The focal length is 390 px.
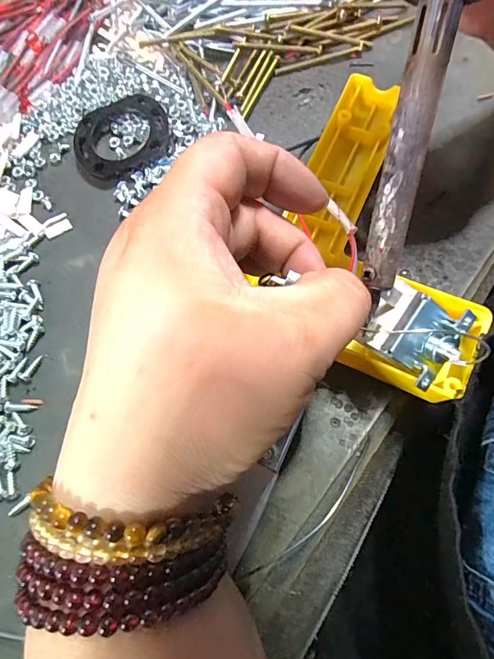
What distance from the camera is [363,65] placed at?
24.6 cm

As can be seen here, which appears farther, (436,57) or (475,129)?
(475,129)

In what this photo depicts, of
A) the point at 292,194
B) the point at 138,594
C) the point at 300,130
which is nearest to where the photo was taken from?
the point at 138,594

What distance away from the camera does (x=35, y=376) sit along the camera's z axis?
198mm

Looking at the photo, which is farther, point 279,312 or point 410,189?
point 410,189

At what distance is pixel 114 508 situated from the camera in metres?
0.087

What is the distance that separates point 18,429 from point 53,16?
273mm

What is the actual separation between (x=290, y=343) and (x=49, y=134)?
0.241m

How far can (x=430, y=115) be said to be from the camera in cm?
11.8

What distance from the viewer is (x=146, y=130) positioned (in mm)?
240

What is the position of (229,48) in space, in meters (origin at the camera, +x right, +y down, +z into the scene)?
(-0.012, -0.184, 0.259)

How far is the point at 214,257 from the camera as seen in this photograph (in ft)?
0.342

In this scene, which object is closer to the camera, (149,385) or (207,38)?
(149,385)

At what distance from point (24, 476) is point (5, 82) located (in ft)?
0.821

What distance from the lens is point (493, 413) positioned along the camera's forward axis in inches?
6.44

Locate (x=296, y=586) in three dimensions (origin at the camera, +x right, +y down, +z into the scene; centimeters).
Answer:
(2.1, 11.1, 17.0)

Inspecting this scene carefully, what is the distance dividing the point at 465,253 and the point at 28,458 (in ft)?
0.786

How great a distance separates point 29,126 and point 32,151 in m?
0.019

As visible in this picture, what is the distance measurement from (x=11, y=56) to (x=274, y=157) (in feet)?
0.825

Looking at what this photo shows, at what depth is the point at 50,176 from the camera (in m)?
0.240

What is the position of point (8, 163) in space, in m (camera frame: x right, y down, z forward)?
(-0.145, -0.101, 0.241)

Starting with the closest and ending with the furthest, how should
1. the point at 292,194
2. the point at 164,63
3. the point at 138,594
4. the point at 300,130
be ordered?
the point at 138,594 < the point at 292,194 < the point at 300,130 < the point at 164,63

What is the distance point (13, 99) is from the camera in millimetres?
253
